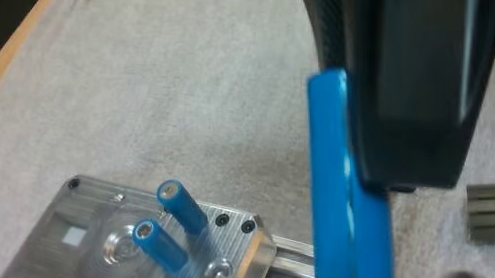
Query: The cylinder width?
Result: 19mm wide.
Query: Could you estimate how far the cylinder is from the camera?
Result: It's roughly 403mm from the lens.
